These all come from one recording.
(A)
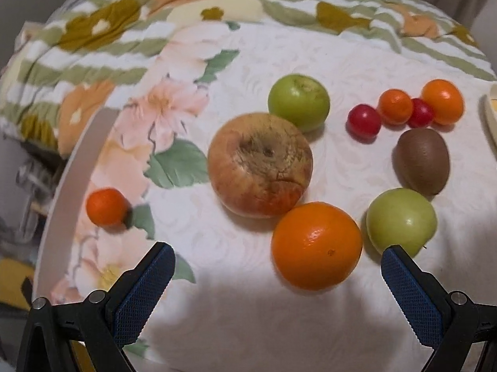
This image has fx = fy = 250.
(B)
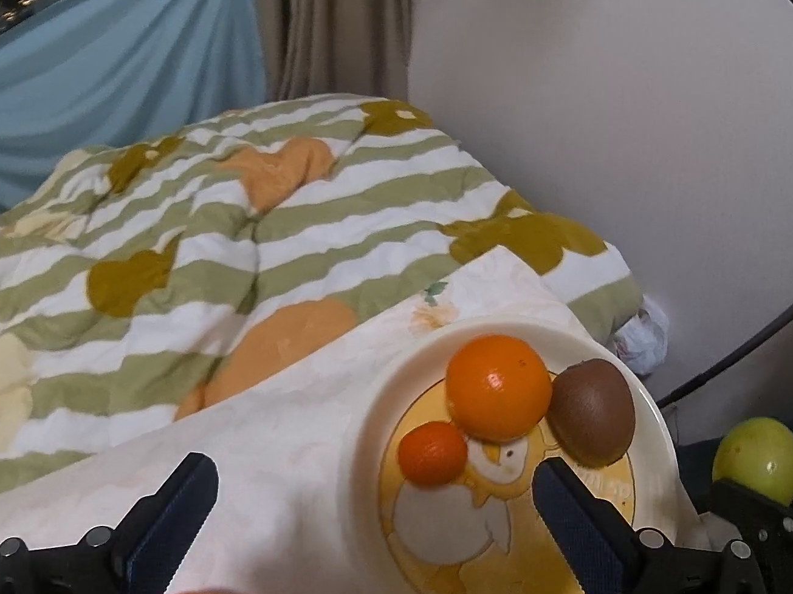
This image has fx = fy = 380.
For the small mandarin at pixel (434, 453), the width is 0.035 metres.
